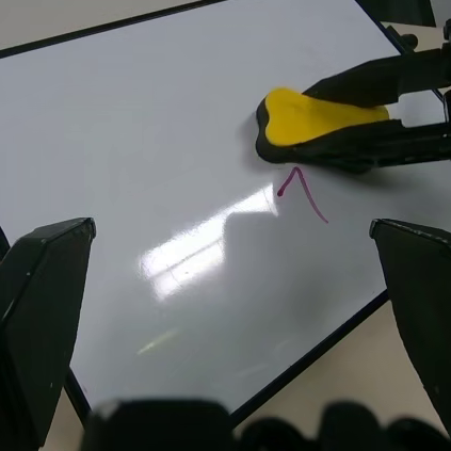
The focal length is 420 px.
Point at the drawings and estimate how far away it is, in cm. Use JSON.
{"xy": [305, 187], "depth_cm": 21.5}
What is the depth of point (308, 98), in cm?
21.8
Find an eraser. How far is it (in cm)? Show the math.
Pixel: (312, 124)
Edges: (324, 164), (332, 102)
Size in pixels = sqrt((332 - 324)^2 + (164 - 102)^2) = 63 px
Physical size: about 3.3 cm
Depth = focal length * physical size / size in pixels = 420 * 3.3 / 63 = 22.0 cm
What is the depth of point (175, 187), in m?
0.198
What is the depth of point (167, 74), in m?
0.229
